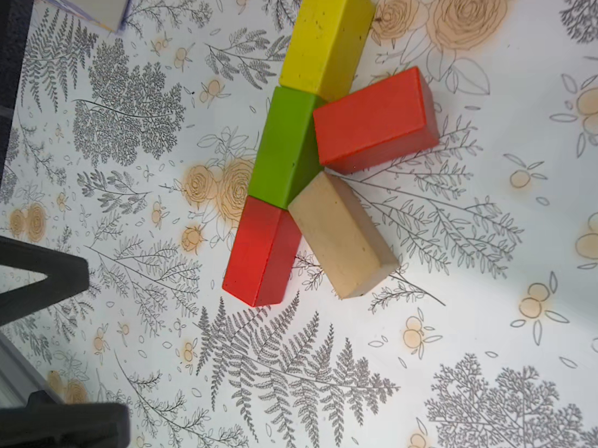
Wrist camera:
Can I get the width of the red block at column 268, row 236? In cm, please. No need to be exact. 4
Work out how far the tan block at column 355, row 256 is from the red block at column 268, row 236. In cm, please. No need to be exact. 6
How long is the red block at column 268, row 236 from one end to the other? In cm, please. No need to be exact. 6
